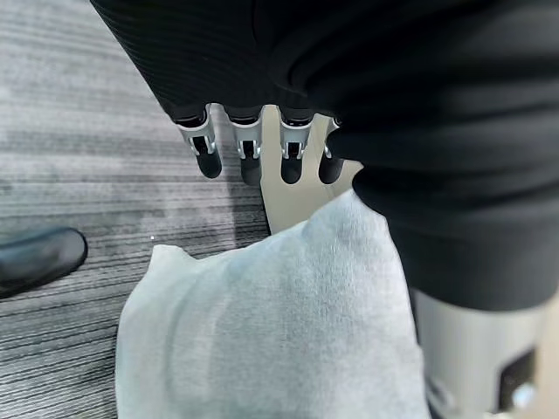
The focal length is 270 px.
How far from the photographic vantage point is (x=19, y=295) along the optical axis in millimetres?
355

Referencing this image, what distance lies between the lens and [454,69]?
1.72 inches

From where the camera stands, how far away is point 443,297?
0.066 m

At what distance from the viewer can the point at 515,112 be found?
4.4 centimetres

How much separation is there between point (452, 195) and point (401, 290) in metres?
0.083

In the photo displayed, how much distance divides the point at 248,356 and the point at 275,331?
0.023 meters

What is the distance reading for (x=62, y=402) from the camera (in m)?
0.346

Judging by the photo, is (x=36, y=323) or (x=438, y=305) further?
(x=36, y=323)

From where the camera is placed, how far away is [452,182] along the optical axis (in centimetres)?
5.3

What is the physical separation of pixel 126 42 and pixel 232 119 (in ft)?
0.262

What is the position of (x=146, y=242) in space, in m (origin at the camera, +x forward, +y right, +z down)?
(0.433, -0.220, 0.027)

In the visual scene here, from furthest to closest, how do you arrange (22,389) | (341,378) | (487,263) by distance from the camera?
(22,389) → (341,378) → (487,263)

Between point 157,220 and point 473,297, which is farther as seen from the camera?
point 157,220

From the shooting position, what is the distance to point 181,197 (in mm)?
474

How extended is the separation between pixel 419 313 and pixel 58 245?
18.28 inches

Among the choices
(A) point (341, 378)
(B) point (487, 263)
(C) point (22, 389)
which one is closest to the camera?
(B) point (487, 263)

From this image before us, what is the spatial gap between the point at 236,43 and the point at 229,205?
17.76 inches

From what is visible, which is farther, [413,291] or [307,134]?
[307,134]

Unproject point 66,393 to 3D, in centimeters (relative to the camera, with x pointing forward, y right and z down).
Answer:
(35.1, -28.2, 21.7)

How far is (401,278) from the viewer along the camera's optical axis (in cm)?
12.5

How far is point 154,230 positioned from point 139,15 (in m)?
0.424

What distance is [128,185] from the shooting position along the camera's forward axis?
17.51 inches

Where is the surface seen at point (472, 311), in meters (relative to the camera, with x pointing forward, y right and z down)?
(0.062, 0.042, 0.020)
